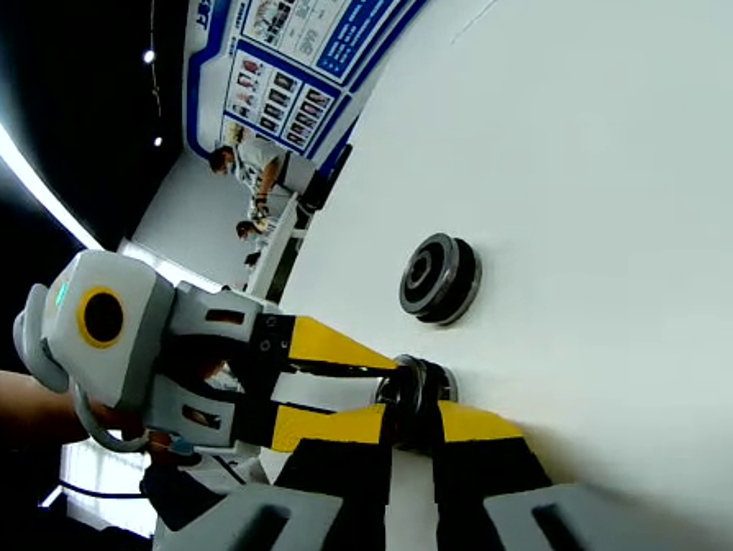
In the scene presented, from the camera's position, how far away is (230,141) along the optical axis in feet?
12.711

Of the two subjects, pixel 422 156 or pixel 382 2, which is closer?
pixel 422 156

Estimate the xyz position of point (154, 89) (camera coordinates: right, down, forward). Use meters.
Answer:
(-2.488, -1.981, 2.980)

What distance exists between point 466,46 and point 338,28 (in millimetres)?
2361

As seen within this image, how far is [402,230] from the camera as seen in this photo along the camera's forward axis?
0.262 metres

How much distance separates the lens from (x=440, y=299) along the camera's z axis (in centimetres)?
14.9

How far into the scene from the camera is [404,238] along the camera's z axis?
253 mm

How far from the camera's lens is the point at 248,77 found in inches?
109.64

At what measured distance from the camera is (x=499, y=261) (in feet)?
0.474

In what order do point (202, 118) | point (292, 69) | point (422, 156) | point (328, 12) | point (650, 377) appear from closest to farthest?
point (650, 377) < point (422, 156) < point (328, 12) < point (292, 69) < point (202, 118)

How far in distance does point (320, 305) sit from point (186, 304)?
0.727 feet

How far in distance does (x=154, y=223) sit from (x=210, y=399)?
4.936 metres

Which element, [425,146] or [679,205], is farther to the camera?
[425,146]

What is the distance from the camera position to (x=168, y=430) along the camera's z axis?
5.67 inches

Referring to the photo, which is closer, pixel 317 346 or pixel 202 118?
pixel 317 346

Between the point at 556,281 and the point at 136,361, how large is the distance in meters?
0.188

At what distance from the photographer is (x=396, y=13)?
1845 millimetres

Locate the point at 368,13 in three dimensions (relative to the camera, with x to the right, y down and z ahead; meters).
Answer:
(-0.048, -1.783, 1.897)

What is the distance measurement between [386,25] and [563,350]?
2.554 meters

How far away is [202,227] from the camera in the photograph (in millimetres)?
4289

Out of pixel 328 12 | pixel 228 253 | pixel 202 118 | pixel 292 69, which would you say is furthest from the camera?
pixel 228 253

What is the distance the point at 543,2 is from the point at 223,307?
1.062 ft

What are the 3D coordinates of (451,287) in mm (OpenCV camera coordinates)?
(37, 6, 147)
